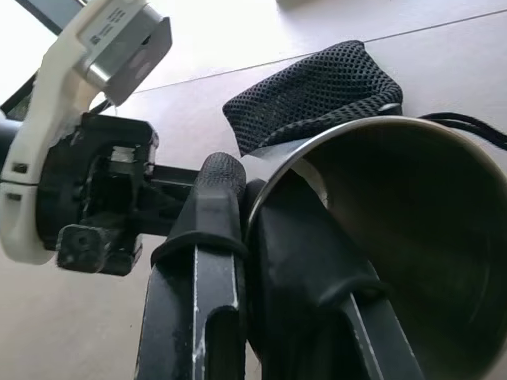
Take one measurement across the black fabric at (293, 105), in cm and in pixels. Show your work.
True span ≈ 10.5 cm
Opposite edges: (234, 131), (380, 69)
Apparent span = √((380 - 234)² + (131 - 69)²) = 159 px
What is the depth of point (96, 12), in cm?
14.3
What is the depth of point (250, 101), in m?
0.28
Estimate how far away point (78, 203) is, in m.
0.14
